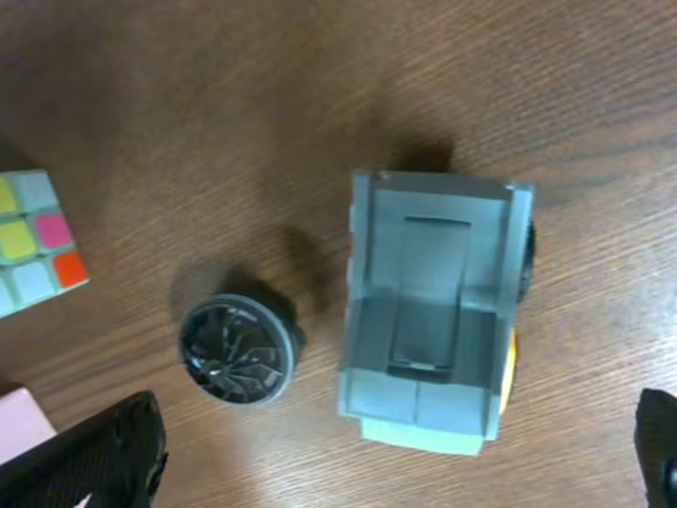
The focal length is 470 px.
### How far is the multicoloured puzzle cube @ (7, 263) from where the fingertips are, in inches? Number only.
7.2

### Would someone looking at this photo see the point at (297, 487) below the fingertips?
yes

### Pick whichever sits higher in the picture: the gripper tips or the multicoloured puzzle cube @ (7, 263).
the multicoloured puzzle cube @ (7, 263)

